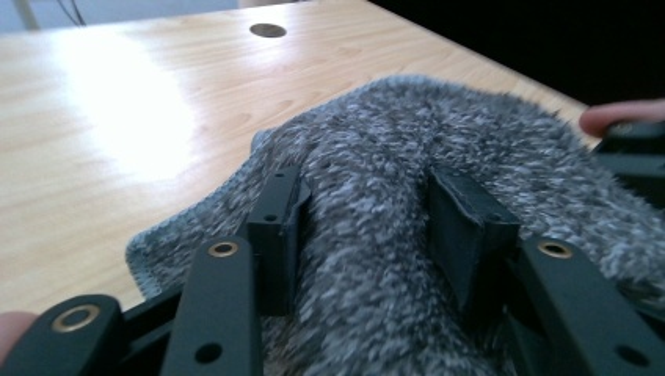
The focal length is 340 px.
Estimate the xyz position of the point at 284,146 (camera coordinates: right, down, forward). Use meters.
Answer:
(-0.018, -0.016, 0.128)

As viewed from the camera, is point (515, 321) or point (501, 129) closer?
point (515, 321)

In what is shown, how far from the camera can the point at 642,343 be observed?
0.048 meters

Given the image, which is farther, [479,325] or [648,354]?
[479,325]

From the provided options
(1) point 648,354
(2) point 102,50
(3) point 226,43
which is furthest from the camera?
(3) point 226,43

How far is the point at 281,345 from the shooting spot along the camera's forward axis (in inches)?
3.16

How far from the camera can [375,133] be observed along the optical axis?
0.115 meters

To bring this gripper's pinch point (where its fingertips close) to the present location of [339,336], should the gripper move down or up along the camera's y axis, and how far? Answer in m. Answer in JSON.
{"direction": "down", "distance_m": 0.024}

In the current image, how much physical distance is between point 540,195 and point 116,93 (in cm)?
34.6

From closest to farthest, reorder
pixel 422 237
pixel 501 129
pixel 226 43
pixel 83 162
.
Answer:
pixel 422 237
pixel 501 129
pixel 83 162
pixel 226 43

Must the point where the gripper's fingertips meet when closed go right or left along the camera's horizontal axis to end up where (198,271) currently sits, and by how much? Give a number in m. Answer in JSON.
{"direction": "left", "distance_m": 0.036}

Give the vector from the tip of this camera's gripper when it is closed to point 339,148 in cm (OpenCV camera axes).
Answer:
(-0.7, -2.0, -0.6)

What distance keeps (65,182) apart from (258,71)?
0.219m

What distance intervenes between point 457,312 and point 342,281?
0.100 feet

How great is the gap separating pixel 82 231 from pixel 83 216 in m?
0.012

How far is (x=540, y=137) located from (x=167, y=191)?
8.81 inches

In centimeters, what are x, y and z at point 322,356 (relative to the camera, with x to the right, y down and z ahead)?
(-0.2, 3.6, 7.2)

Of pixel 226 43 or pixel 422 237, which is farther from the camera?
pixel 226 43

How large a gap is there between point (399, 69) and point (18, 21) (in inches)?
60.73

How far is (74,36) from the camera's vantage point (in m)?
0.372

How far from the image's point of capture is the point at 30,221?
8.07 inches

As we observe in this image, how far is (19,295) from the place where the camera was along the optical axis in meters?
0.175

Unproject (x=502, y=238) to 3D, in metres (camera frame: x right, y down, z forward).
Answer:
(0.036, 0.011, 0.073)

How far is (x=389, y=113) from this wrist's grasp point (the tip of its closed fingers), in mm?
38

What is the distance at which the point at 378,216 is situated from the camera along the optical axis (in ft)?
0.289

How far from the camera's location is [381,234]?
8.6 cm

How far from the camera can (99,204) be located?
0.222m
